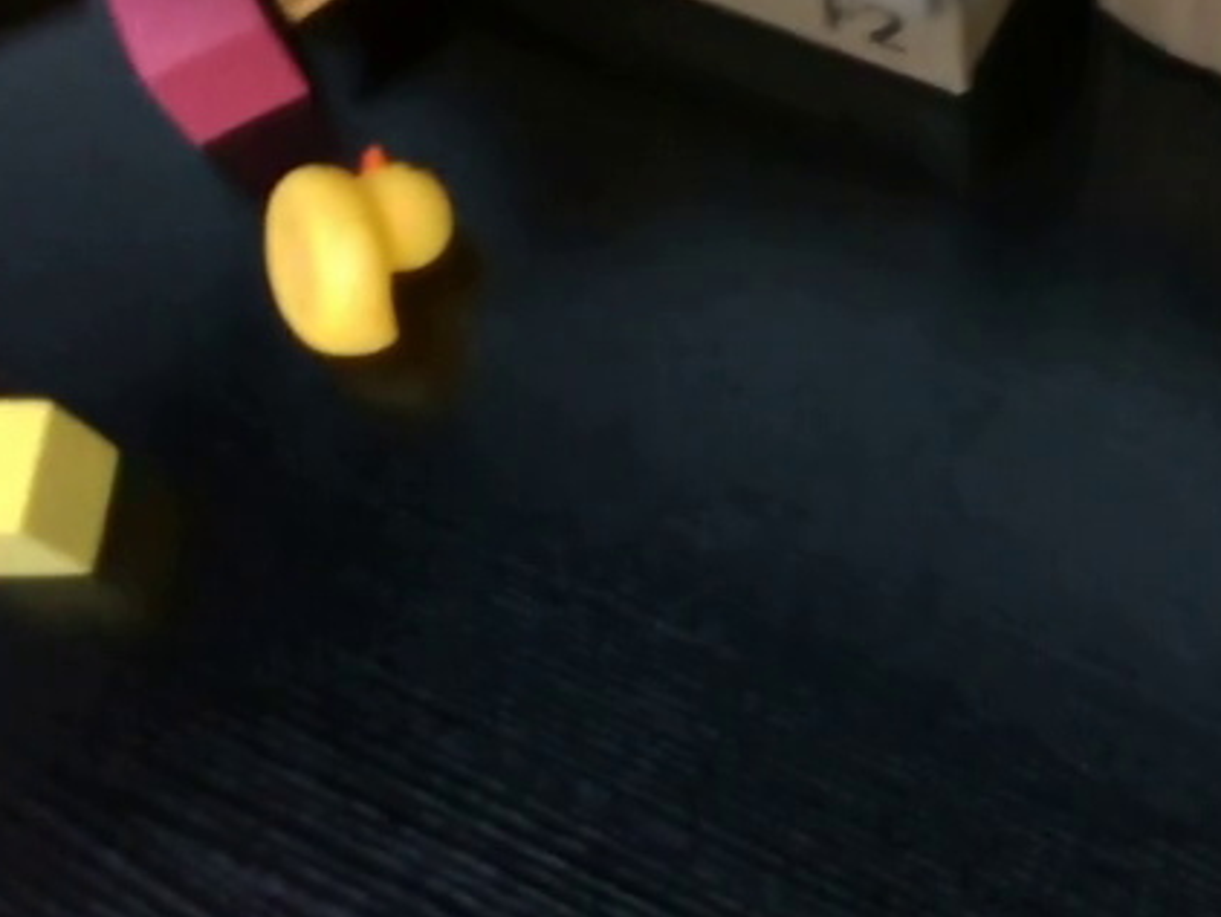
Query: If you push the yellow duck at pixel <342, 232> toward the centre of the photo, on which side of it are you, right or left?
Result: left
Query: Is a left pan the correct fix for the pink cube at pixel <201, 41> being off-centre?
Result: yes
Query: If the robot collected items in top-down order as shown in the photo, which of the yellow duck or the pink cube at pixel <201, 41> would be collected later?
Result: the yellow duck
